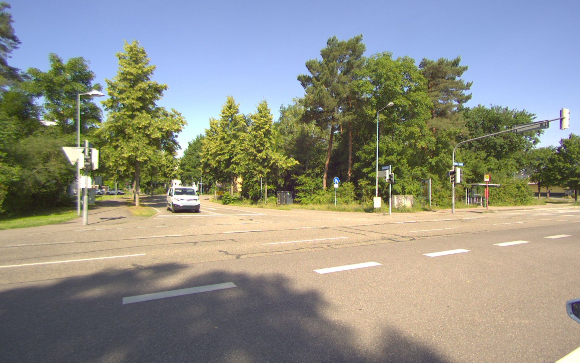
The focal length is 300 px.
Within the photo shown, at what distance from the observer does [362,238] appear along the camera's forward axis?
8.80m

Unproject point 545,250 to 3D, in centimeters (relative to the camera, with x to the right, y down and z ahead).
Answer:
(606, 153, 711)

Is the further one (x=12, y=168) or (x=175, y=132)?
(x=175, y=132)

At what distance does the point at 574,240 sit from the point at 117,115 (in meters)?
26.5

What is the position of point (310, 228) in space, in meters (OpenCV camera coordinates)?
(0.69, 1.62, 11.16)

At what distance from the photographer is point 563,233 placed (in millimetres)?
9742

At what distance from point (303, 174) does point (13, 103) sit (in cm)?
2834

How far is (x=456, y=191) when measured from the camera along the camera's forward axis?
3553 cm

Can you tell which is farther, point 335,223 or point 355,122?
point 355,122

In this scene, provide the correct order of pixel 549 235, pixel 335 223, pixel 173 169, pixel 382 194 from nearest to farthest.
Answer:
pixel 549 235, pixel 335 223, pixel 382 194, pixel 173 169

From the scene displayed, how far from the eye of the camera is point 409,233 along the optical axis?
386 inches

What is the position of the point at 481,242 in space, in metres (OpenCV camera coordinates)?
(5.11, 1.53, 8.02)

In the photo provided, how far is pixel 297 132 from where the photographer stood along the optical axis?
1599 inches

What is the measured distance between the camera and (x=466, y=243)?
769cm

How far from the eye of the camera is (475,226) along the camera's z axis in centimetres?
1175

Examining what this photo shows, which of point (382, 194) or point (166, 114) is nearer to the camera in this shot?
point (166, 114)

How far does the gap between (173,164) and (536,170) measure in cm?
7594

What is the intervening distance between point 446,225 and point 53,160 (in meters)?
22.7

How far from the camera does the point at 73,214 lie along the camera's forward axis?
1725 centimetres

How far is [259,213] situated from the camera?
19344 millimetres

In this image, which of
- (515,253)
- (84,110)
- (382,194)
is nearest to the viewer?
(515,253)

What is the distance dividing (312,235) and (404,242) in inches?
108

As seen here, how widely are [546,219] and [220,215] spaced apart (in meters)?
16.8
